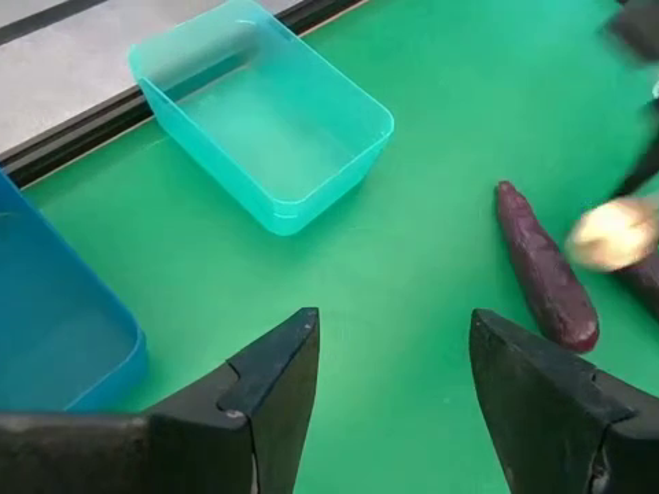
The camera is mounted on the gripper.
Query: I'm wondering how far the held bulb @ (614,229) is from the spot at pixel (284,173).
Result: approximately 24.8 centimeters
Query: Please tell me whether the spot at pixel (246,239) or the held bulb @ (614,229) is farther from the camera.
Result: the spot at pixel (246,239)
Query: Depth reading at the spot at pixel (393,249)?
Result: approximately 37.0 centimeters
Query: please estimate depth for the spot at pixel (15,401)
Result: approximately 27.4 centimeters
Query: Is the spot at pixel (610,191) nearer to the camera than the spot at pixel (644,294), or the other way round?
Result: the spot at pixel (644,294)
